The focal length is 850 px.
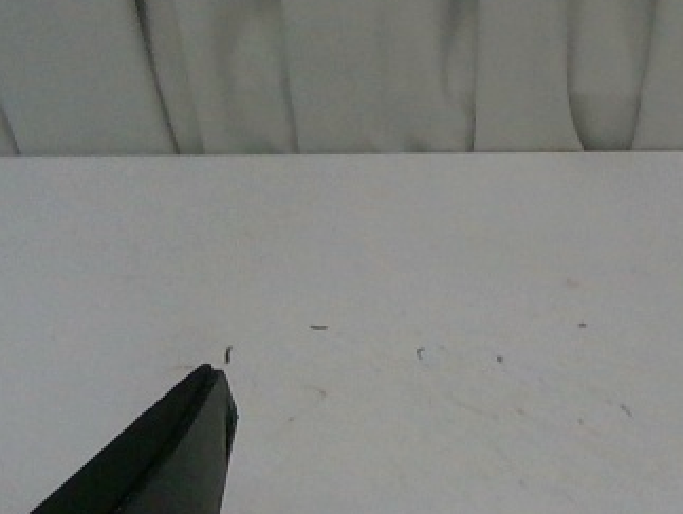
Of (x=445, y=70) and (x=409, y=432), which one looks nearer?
(x=409, y=432)

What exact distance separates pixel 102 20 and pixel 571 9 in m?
0.330

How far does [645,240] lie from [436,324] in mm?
176

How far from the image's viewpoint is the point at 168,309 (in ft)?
1.797

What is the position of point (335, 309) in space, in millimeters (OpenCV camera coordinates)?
(-3, 32, 530)

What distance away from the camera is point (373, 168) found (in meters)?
0.686

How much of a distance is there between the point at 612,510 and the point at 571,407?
6.7 cm

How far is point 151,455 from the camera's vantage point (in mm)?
90

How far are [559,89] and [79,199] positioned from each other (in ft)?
1.231

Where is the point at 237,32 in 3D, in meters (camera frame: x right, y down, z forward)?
(-0.074, -0.161, 0.610)

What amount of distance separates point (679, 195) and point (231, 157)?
1.195ft

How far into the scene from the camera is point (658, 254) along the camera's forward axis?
550 millimetres

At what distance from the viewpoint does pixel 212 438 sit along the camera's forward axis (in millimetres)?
102

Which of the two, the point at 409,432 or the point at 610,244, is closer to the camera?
the point at 409,432

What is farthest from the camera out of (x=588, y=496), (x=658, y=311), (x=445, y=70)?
(x=445, y=70)

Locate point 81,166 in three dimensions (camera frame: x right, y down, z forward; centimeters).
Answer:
(-21.1, -7.6, 72.4)

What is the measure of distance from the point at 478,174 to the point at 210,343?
10.38 inches

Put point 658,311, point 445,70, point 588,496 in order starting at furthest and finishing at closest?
point 445,70, point 658,311, point 588,496

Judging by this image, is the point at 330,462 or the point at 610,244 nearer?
the point at 330,462

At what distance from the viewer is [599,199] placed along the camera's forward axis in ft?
2.037

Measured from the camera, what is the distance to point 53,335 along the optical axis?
0.537m

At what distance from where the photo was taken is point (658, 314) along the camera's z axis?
0.496 meters

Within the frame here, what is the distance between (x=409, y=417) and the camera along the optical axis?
0.450m
